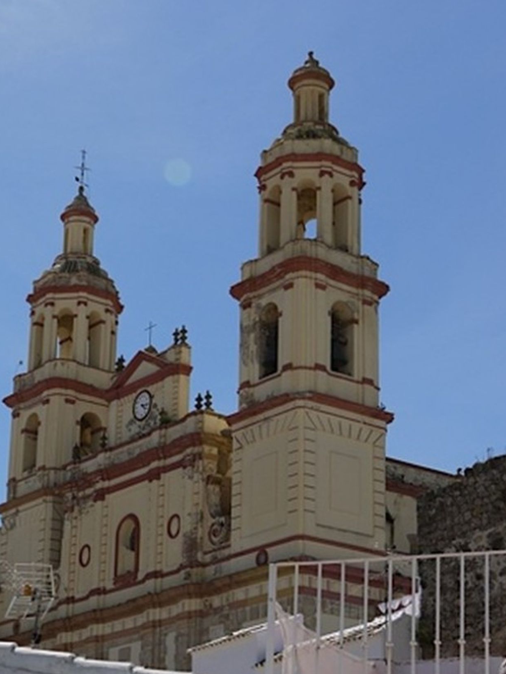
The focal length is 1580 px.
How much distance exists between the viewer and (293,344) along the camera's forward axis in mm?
33762

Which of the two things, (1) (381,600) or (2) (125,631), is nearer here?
(1) (381,600)

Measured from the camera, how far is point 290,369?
33.7 m

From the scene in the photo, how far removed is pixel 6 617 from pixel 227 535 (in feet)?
30.5

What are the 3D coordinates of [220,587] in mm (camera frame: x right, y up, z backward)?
(-701, -5422, -34008)

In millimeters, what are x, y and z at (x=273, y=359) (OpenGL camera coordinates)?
(461, -507, -34835)

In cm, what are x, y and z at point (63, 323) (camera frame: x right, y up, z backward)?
(-518, 37, -4314)

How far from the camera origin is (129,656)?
118ft

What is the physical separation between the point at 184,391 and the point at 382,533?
23.1 feet

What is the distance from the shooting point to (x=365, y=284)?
1397 inches

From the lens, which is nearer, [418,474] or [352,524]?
[352,524]

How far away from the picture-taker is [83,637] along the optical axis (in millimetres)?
37878

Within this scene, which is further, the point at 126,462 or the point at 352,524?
the point at 126,462

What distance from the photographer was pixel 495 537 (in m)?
25.9

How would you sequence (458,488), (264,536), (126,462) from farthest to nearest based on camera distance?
(126,462) → (264,536) → (458,488)

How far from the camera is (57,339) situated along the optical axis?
140 feet

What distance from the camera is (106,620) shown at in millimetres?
37223

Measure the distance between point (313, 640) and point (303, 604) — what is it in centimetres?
2085

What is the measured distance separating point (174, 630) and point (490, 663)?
79.3 ft

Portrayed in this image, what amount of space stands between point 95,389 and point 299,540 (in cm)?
1199

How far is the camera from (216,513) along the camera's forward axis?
3573 cm

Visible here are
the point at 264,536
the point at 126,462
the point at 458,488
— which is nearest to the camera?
the point at 458,488

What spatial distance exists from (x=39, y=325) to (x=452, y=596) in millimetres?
21291
